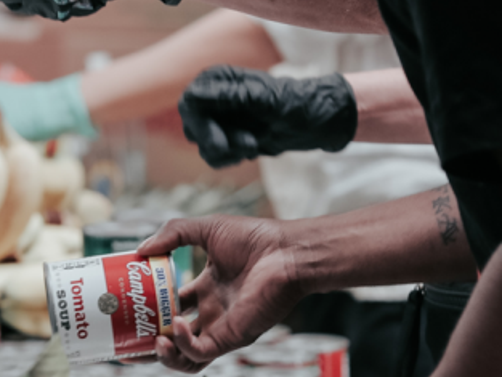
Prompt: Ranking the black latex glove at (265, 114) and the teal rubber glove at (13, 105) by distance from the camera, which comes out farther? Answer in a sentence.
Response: The teal rubber glove is farther.

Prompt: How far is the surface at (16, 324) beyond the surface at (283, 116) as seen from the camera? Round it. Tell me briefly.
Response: Approximately 0.3 m.

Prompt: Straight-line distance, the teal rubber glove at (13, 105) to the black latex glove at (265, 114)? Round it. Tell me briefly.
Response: Around 0.6 m.

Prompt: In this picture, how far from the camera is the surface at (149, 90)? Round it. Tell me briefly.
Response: About 2.0 m.

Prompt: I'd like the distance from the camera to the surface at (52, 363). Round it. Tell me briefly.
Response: Roughly 1.0 m.

